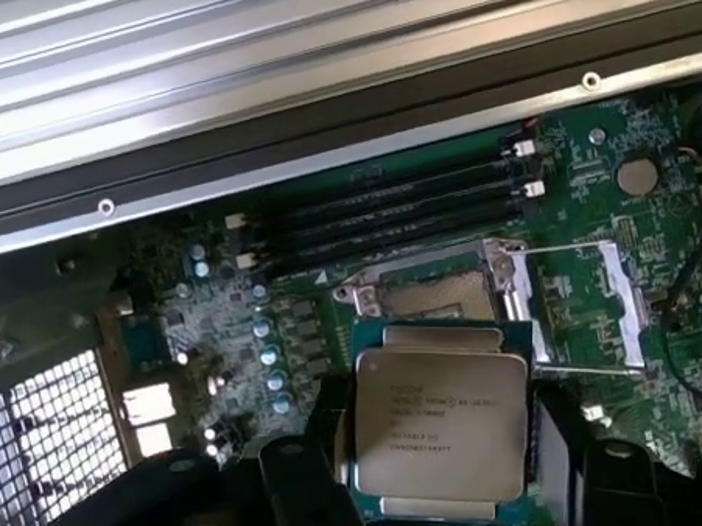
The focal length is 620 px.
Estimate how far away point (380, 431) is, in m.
0.14
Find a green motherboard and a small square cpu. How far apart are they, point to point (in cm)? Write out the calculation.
Green motherboard: pixel (259, 273), depth: about 30.3 cm
Small square cpu: pixel (442, 419), depth: about 13.8 cm
Gap in the image plane: about 8.0 cm
Depth gap = 30.3 - 13.8 = 16.5 cm
Total distance = sqrt(gap in the image plane^2 + depth gap^2) = sqrt(8.0^2 + 16.5^2) = 18.3 cm
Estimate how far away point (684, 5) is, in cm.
16.0
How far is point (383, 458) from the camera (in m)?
0.14
